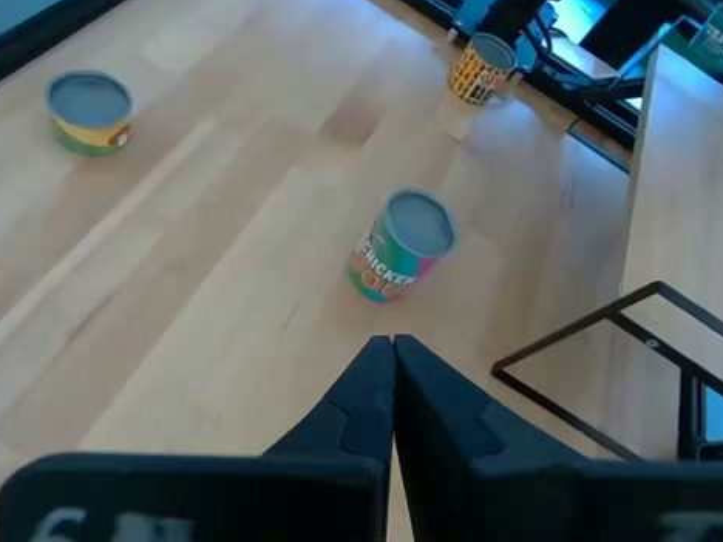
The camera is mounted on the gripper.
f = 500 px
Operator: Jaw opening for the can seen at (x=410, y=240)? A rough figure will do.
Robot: 58 millimeters
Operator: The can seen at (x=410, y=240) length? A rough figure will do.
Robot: 102 millimeters
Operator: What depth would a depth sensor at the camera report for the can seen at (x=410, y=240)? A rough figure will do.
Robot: 394 millimeters
